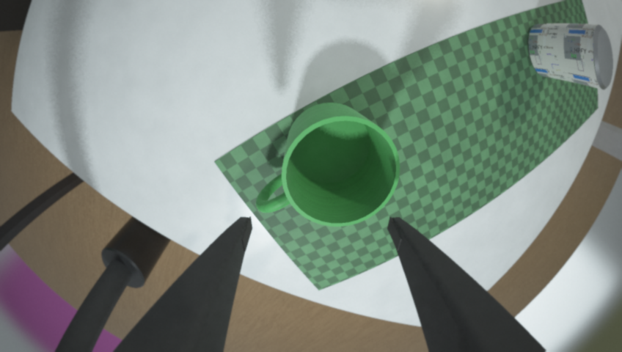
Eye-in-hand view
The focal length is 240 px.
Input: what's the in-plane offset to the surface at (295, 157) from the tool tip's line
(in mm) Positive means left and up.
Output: 20, 8
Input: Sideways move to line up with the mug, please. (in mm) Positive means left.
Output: -19
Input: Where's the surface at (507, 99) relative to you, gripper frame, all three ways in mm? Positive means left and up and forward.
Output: -239, 85, 110
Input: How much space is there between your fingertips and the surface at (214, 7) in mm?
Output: 211
